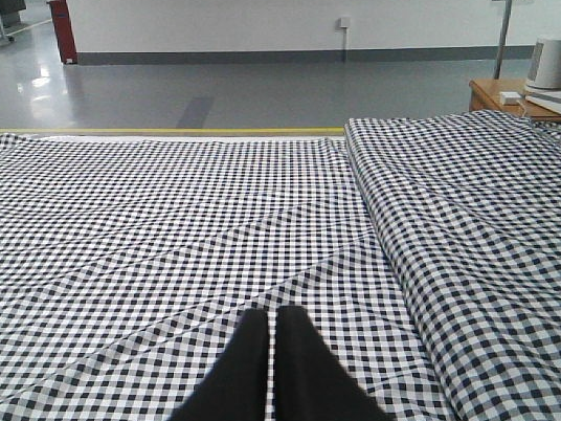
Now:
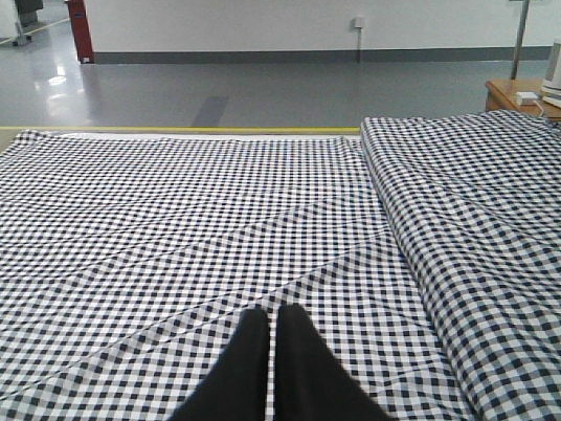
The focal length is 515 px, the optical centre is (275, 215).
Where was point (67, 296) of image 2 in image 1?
[44, 306]
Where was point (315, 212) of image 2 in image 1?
[299, 214]
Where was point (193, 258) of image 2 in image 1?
[174, 263]
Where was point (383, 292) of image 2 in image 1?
[367, 296]
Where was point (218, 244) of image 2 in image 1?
[200, 249]
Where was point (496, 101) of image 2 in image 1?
[480, 100]
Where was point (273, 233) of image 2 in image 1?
[257, 236]
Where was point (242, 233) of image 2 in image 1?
[225, 236]
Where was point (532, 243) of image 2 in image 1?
[515, 244]
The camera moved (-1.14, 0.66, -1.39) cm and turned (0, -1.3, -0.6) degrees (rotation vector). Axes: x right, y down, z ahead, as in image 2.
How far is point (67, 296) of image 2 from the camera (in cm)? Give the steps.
Same point in image 1: (44, 306)
Lens distortion: small
Without the rotation = (44, 306) rotated by (0, 1.3, 0.6) degrees = (57, 303)
Shift in x = 57 - 67 = -10 px
Pixels from centre = 57 - 275 = -218 px
Depth = (focal length * move right - pixels from centre * move ahead) / shift = (515 * (-1.14) - (-218) * (-1.39)) / (-10) = (-587.1 - 303.02) / (-10) = -890.12 / (-10) = 89.0 cm
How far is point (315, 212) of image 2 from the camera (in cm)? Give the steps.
Same point in image 1: (299, 214)
Lens distortion: small
Without the rotation = (299, 214) rotated by (0, 1.3, 0.6) degrees = (311, 214)
Shift in x = 311 - 315 = -4 px, too small to triangulate
Depth by eye ≈ 111.7 cm
